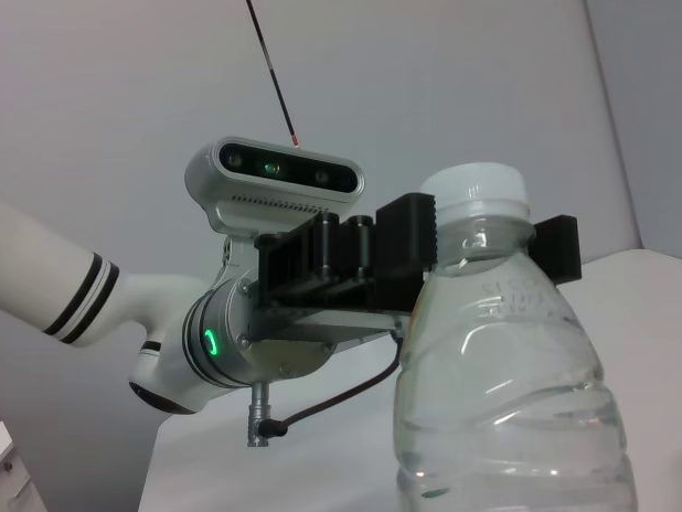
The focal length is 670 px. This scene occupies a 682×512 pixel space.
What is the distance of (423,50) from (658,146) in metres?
0.272

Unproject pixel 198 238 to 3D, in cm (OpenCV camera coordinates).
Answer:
(-16.2, -1.9, 76.2)

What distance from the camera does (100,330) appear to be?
0.427 metres

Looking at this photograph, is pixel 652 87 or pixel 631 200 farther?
pixel 631 200

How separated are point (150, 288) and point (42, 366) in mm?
395

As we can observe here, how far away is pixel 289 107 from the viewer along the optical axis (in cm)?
75.1

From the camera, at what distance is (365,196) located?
78.2 centimetres

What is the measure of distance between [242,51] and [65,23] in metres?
0.180

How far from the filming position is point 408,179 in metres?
0.783

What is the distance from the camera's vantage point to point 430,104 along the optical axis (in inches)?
30.11

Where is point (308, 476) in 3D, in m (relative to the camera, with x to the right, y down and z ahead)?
(-0.026, 0.179, 0.546)

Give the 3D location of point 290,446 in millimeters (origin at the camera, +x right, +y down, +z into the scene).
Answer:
(-45, 171, 603)

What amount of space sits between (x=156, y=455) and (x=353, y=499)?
0.268 metres

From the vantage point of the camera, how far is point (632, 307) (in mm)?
658

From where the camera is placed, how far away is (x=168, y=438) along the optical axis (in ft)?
2.303

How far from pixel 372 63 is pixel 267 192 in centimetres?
46.4

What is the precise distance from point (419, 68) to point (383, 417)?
1.285ft

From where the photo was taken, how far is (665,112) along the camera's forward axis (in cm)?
67.7

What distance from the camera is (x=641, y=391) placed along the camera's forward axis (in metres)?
0.514
